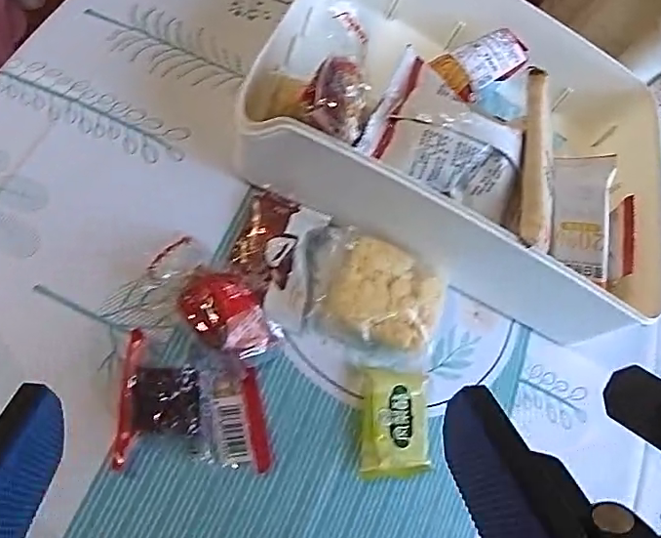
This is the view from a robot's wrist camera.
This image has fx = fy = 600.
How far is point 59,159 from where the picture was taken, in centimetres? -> It's 35.5 cm away.
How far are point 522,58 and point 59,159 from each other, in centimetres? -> They're about 36.9 cm apart.
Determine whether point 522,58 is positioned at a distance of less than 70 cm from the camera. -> yep
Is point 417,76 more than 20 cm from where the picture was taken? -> yep
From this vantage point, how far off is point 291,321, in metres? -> Roughly 0.362 m.
